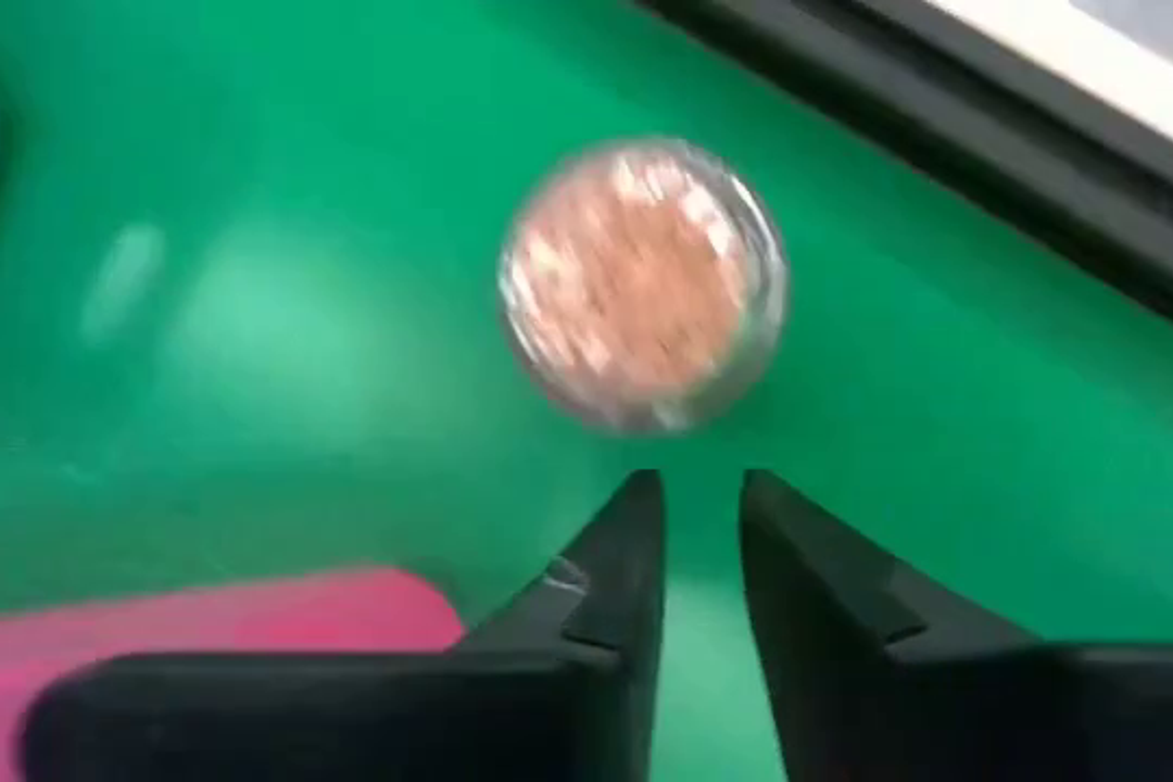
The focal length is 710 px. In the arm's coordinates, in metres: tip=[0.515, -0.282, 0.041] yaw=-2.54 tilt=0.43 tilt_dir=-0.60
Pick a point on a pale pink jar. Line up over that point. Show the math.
Pale pink jar: at (641, 283)
Where the gripper would land: (728, 486)
Error right in the picture ≈ -0.006 m
Error up in the picture ≈ 0.028 m
Picture right, in the arm's axes = (cos(yaw), sin(yaw)) = (cos(-2.54), sin(-2.54)) = (-0.824, -0.566)
Picture up, in the arm's axes = (-sin(yaw), cos(yaw)) = (0.566, -0.824)
Move = error right × picture right + error up × picture up = -0.006 × (-0.824, -0.566) + 0.028 × (0.566, -0.824) = (0.021, -0.020) m
Goal = tip + move = (0.515, -0.282) + (0.021, -0.020) = (0.536, -0.302) m
Distance to move = √(0.021² + (-0.020)²) = 0.029 m
Already lined up (within 0.02 m)? 0.029 ≥ 0.02, so no
